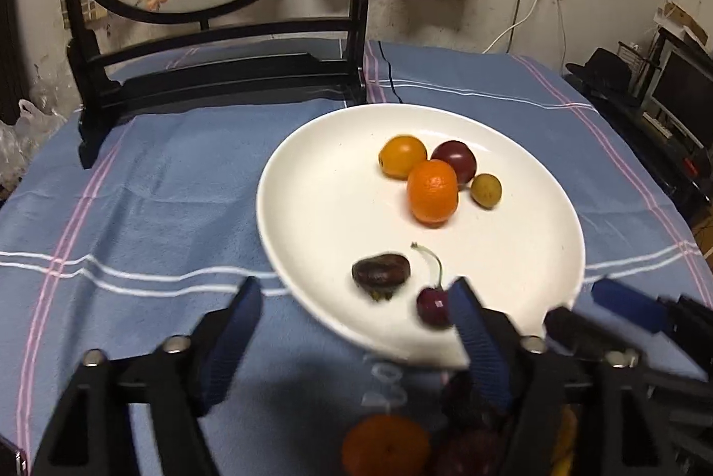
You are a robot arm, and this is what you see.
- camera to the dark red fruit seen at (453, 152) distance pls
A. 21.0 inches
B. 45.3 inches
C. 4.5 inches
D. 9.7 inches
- D. 9.7 inches
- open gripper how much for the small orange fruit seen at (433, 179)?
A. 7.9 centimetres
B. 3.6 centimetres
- B. 3.6 centimetres
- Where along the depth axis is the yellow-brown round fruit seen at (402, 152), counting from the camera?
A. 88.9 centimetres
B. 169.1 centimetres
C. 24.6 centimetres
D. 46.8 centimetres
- C. 24.6 centimetres
